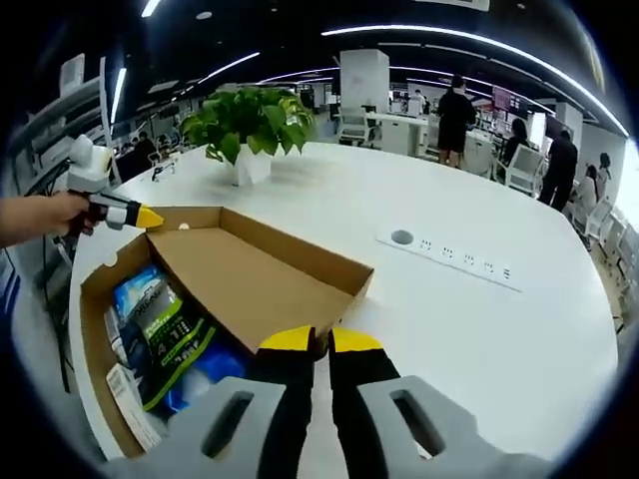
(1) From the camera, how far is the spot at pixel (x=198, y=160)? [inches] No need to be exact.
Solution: 39 in
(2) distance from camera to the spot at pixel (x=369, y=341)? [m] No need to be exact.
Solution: 0.09 m
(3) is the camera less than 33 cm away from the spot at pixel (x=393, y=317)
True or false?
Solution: True
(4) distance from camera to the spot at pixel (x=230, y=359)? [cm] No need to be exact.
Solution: 14 cm
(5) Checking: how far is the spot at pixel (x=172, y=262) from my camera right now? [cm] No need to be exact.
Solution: 19 cm
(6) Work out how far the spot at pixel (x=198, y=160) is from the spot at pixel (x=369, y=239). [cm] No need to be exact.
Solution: 109 cm
